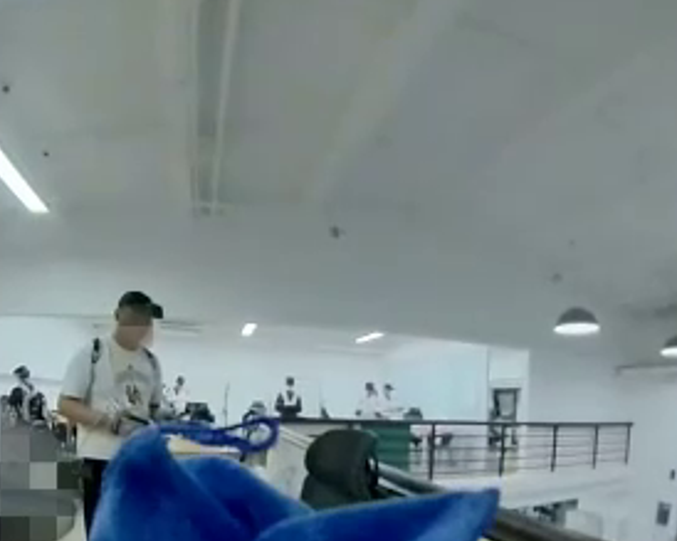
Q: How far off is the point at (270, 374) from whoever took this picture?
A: Roughly 442.3 centimetres.
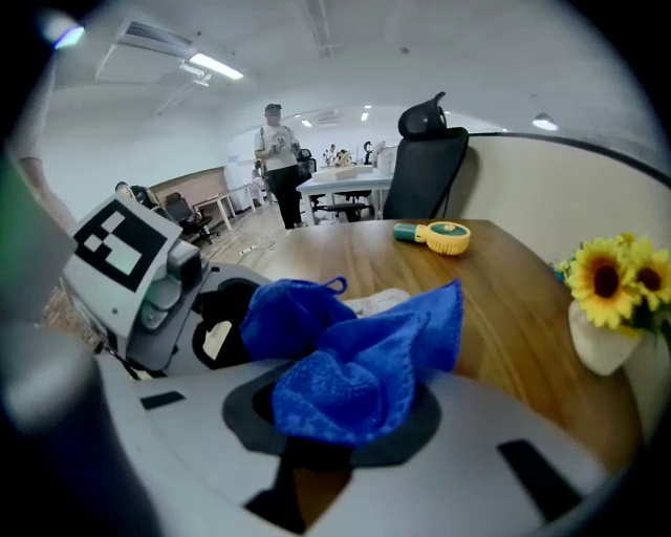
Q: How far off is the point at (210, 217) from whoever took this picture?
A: Roughly 248.3 centimetres.
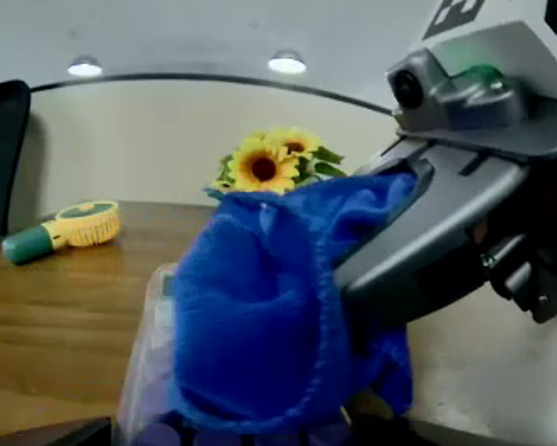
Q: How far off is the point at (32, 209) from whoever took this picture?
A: Roughly 47.5 centimetres.
